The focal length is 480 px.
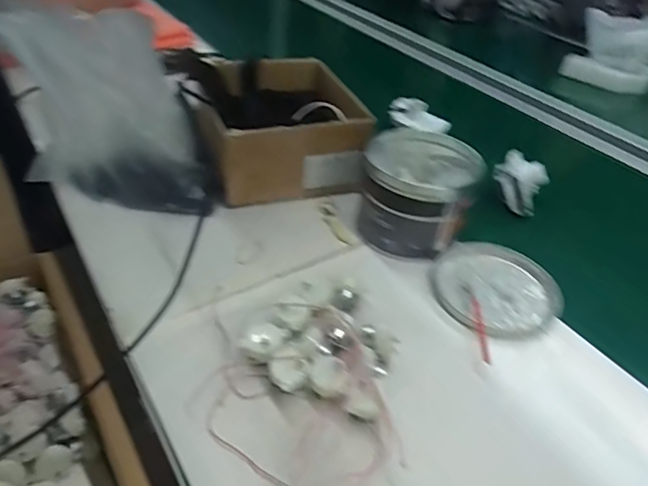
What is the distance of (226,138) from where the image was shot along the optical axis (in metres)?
0.529

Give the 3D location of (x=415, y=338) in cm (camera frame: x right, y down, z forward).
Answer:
(8.6, 9.0, 45.6)

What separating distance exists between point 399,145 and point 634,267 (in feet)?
1.813

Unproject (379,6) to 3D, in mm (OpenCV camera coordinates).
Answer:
(195, -825, 1699)

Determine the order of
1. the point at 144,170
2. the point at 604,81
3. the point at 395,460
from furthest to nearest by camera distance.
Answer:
the point at 604,81, the point at 144,170, the point at 395,460

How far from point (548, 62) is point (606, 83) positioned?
1.816ft

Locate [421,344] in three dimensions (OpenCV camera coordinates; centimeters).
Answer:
(9.1, 9.5, 45.3)

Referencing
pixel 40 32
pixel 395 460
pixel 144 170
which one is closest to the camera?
pixel 395 460

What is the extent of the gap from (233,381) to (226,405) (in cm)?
2.1

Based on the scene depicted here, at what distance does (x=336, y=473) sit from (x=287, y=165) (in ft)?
1.181

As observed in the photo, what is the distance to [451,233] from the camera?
21.03 inches

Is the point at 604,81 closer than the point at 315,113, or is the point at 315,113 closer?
the point at 315,113

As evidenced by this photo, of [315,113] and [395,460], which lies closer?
[395,460]

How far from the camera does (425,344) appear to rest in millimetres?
454

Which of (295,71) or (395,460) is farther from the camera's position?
(295,71)

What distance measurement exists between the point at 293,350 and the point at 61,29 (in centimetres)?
42.5

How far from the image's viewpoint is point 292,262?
20.85 inches

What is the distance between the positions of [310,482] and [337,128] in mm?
387

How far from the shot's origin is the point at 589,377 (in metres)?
0.450

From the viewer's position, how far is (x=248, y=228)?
0.570m

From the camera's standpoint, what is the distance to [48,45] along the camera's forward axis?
0.550 meters

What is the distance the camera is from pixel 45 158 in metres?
0.568

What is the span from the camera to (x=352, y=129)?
1.905ft
